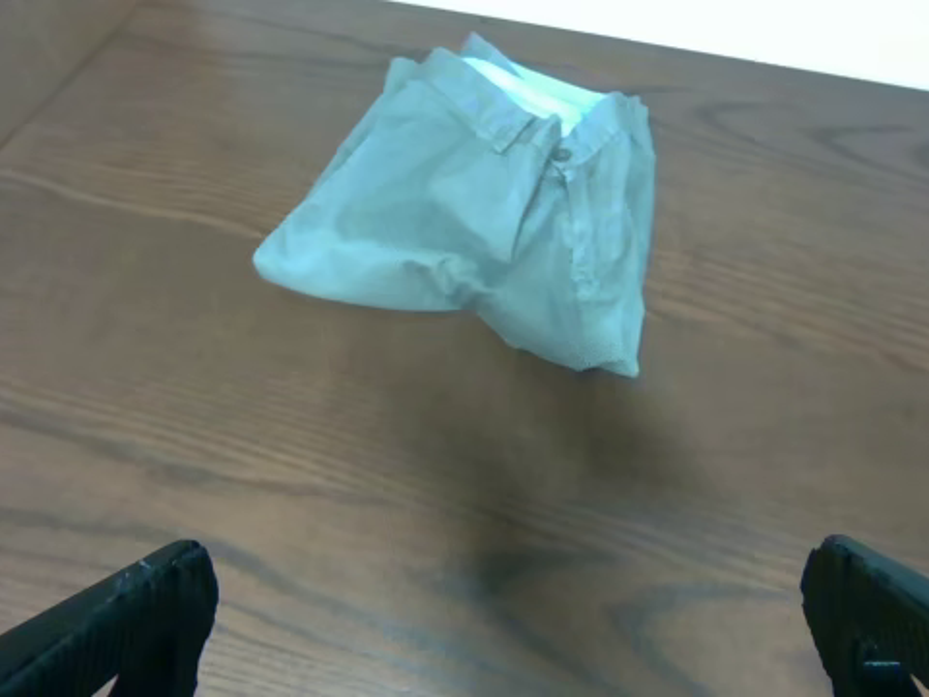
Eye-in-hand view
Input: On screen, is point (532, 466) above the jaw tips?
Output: Yep.
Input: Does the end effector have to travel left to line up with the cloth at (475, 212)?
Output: Yep.
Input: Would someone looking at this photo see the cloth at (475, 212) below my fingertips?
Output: Nope.
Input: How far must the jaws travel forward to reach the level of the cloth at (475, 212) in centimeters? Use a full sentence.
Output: Counting only the direction the gripper points, the cloth at (475, 212) is ahead of the jaw tips by 40.4 cm.
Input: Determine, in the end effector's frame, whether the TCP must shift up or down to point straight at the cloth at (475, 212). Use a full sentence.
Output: In gripper coordinates, the vertical direction toward the cloth at (475, 212) is down.
